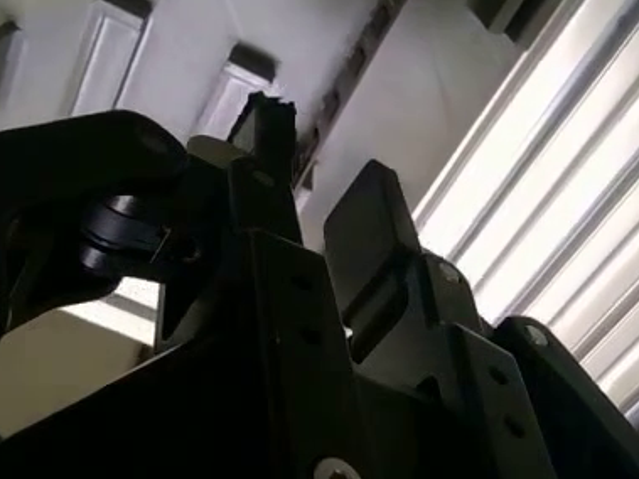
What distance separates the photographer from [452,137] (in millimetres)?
243

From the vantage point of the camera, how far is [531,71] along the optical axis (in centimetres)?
23.6

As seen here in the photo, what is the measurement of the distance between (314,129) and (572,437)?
16.1 centimetres

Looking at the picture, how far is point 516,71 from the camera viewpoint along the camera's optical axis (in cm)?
23.6

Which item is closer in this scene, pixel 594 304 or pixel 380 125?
pixel 380 125

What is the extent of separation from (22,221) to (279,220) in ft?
0.124

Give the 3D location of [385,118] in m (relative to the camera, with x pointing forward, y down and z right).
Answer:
(0.239, -0.043, 0.024)

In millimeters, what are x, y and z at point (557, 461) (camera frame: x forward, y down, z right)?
(102, 33, 35)

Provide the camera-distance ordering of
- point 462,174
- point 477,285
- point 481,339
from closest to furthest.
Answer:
point 481,339 → point 462,174 → point 477,285

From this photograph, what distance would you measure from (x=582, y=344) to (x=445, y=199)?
10.1 cm

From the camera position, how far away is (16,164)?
0.276ft

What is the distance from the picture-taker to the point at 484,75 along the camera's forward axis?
23.0 centimetres

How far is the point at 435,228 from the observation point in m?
0.273

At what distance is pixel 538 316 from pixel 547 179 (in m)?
0.067

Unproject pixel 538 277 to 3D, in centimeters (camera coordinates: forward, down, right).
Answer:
(28.6, 1.6, 9.2)

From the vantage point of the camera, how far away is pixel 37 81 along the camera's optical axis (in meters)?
0.231

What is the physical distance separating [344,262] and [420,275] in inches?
0.94

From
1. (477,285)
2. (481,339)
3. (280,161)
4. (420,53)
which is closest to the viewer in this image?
(481,339)

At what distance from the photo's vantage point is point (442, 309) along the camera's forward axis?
0.356ft

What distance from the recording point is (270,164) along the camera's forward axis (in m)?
0.120

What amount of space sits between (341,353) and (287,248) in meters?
0.019

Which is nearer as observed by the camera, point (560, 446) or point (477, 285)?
point (560, 446)

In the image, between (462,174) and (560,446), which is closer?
(560,446)
